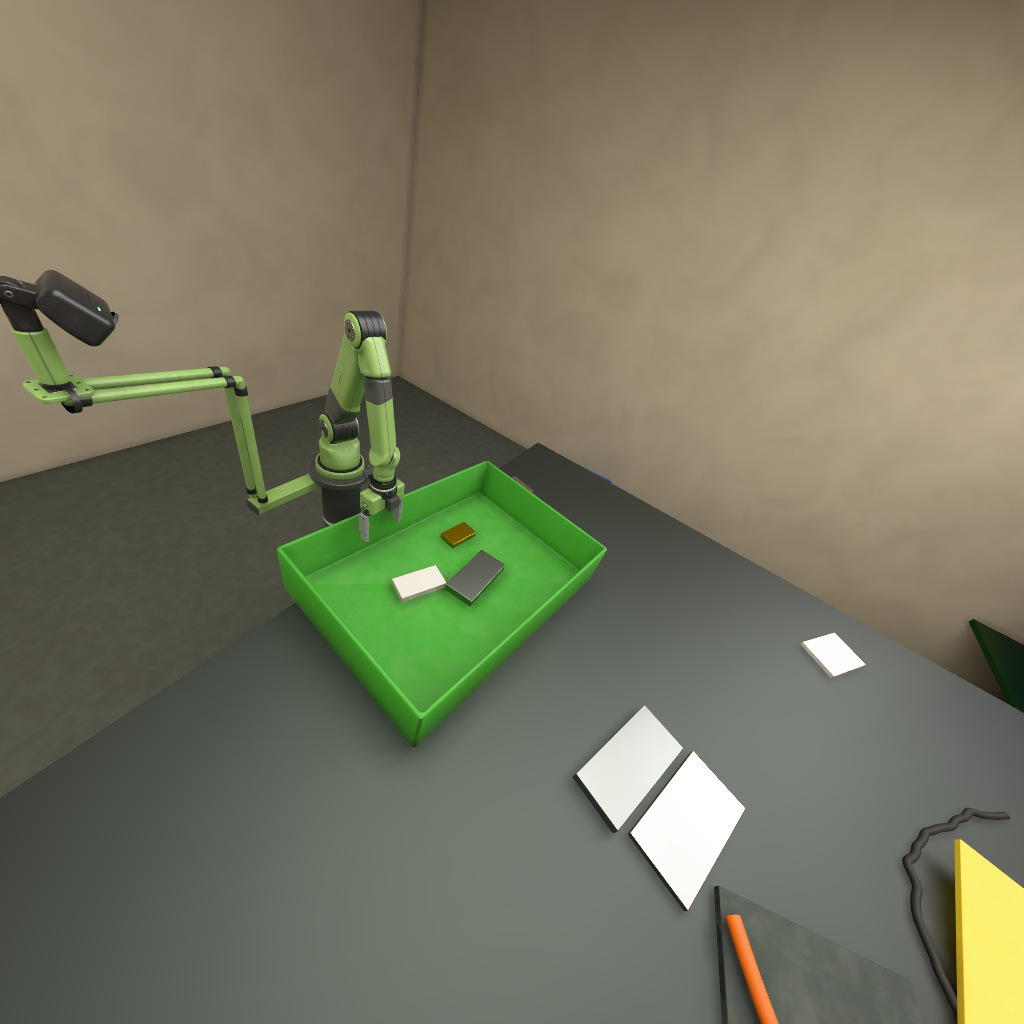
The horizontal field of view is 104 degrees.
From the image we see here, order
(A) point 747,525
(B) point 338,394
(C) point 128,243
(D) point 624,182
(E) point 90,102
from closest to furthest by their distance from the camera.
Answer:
(B) point 338,394
(E) point 90,102
(C) point 128,243
(D) point 624,182
(A) point 747,525

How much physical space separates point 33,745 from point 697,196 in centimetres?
352.5

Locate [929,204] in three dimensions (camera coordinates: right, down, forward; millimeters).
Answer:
(1770, -1304, 1680)

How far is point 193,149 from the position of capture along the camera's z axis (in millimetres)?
1855

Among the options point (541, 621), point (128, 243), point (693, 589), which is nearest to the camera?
point (541, 621)

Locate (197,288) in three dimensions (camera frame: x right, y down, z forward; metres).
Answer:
(-1.700, -1.208, 2.142)

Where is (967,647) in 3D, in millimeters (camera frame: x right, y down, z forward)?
(2664, 792, 2317)

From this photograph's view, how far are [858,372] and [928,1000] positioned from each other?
91.04 inches

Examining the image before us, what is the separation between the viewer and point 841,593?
8.365ft

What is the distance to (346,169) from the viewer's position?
244.8 centimetres

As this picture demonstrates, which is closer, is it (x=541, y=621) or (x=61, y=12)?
(x=541, y=621)

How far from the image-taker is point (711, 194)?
2.029 meters

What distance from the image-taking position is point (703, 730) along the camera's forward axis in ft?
3.286

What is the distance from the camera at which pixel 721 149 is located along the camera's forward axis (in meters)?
1.937

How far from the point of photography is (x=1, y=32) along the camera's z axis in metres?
1.335

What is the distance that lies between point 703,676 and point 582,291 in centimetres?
238.1

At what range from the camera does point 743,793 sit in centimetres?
91.0

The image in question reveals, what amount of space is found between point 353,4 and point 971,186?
302.8 centimetres

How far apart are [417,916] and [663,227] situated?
289.2 cm

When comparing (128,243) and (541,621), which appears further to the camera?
(128,243)

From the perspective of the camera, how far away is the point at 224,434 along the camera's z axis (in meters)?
2.550

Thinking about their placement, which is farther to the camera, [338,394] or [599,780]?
[338,394]

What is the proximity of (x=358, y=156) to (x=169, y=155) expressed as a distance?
1.074 meters
